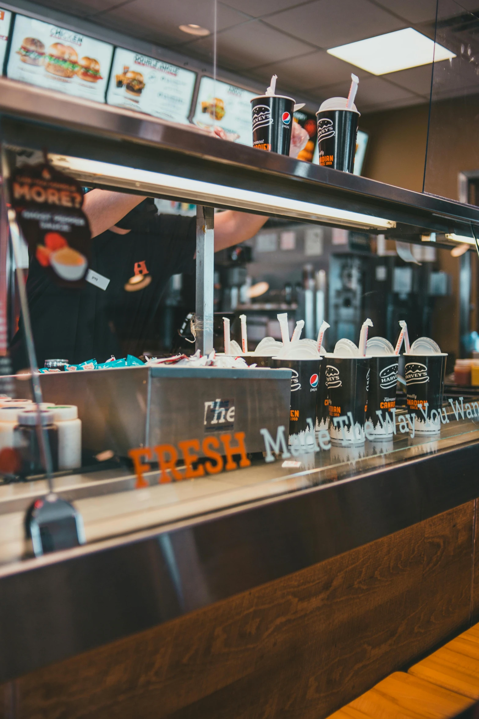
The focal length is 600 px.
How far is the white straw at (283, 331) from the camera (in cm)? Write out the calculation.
Opposite edges: (281, 313), (285, 346)
Real span ≈ 6.8 cm
Apparent span = sqrt((285 - 281)^2 + (346 - 313)^2) = 33 px
Distance = focal length * real span / apparent span = 600 * 6.8 / 33 = 123.6 cm
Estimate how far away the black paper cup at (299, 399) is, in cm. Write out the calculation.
Opposite edges: (296, 359), (295, 449)
Real span ≈ 17.1 cm
Apparent span = sqrt((296 - 295)^2 + (449 - 359)^2) = 90 px
Distance = focal length * real span / apparent span = 600 * 17.1 / 90 = 114.0 cm
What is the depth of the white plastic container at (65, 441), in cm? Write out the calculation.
Opposite edges: (61, 404), (74, 468)
Real span ≈ 9.8 cm
Apparent span = sqrt((74 - 61)^2 + (468 - 404)^2) = 65 px
Distance = focal length * real span / apparent span = 600 * 9.8 / 65 = 90.5 cm
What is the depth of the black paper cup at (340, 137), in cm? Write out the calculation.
Opposite edges: (338, 109), (338, 170)
Real span ≈ 12.7 cm
Apparent span = 170 - 109 = 61 px
Distance = focal length * real span / apparent span = 600 * 12.7 / 61 = 124.9 cm
